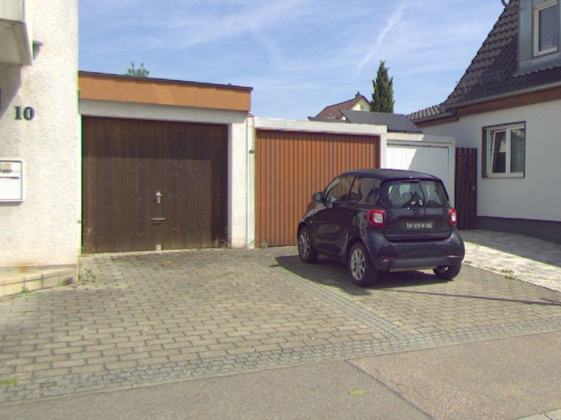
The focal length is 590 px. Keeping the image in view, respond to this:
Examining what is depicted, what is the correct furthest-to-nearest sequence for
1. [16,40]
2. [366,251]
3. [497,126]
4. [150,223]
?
[497,126], [150,223], [366,251], [16,40]

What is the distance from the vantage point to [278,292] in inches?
287

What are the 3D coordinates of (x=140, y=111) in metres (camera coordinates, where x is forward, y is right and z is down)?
(10.69, -2.30, -1.63)

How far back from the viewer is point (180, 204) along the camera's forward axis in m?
11.3

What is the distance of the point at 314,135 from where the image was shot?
11883 millimetres

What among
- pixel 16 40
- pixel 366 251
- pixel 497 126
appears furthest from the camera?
pixel 497 126

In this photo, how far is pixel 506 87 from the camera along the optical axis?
44.7 feet

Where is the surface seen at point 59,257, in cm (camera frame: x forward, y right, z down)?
(814, -270, 57)

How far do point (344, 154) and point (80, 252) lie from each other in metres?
5.07

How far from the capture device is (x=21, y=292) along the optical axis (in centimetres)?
735

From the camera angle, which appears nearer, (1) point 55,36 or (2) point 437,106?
(1) point 55,36

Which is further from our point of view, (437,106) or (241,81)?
(437,106)

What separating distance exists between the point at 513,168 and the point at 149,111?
10.2 m

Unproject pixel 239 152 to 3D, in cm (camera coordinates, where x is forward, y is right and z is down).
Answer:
(1132, -72, -103)

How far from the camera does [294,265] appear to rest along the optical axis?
9033 mm

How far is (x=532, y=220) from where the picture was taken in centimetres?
1338

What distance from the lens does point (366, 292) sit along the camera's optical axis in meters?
7.42

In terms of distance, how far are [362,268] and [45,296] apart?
367cm

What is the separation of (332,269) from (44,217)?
3.81 metres

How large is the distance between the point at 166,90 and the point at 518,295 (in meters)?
6.77

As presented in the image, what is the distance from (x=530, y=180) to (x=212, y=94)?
7.63 meters

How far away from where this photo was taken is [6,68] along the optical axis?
790cm

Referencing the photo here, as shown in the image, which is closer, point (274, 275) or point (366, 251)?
point (366, 251)
